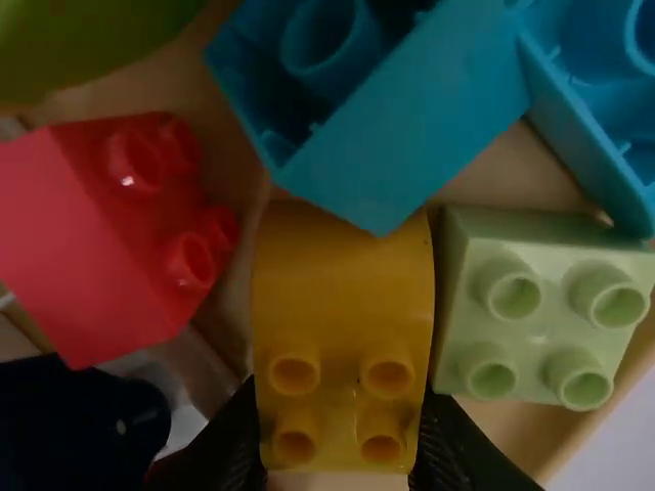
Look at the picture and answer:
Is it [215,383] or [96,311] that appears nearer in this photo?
[96,311]

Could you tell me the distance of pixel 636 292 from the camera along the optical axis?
61 mm

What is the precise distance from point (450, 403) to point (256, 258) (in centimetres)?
4.5

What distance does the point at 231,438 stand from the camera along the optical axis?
0.063m

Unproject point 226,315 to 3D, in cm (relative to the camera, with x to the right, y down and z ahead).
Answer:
(-2.5, 1.5, 9.2)

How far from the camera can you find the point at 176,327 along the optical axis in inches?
2.18

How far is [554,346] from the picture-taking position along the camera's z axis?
6.7 centimetres

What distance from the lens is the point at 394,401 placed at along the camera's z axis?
69 millimetres

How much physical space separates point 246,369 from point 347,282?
4.8 cm

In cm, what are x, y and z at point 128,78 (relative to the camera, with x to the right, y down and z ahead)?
(-4.0, -3.3, 7.5)

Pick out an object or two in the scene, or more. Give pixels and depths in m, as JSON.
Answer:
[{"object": "blue block", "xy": [420, 123], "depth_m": 0.052}, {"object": "red block", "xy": [114, 226], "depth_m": 0.051}, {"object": "yellow block", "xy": [343, 327], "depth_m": 0.064}, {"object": "pale green block", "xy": [542, 308], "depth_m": 0.065}]

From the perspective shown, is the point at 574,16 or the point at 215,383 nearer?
the point at 574,16

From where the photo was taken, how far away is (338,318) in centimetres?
6.3

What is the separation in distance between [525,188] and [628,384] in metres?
0.044

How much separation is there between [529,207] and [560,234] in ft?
0.048

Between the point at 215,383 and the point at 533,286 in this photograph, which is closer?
the point at 533,286

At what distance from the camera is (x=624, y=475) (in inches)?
4.37

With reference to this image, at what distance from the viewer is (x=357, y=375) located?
67 millimetres
